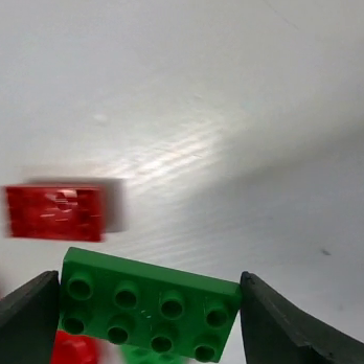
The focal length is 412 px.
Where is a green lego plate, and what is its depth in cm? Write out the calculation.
Position in the image: (148, 304)
Endpoints: (61, 288), (231, 325)
Span in pixels = sqrt((231 - 61)^2 + (325 - 288)^2) = 174 px
Physical span ≈ 6.0 cm
Depth = focal length * physical span / span in pixels = 412 * 6.0 / 174 = 14.2 cm
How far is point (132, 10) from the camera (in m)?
0.212
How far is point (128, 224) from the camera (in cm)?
24.4
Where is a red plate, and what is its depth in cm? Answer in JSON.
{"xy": [54, 211], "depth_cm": 23.4}
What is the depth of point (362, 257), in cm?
21.3
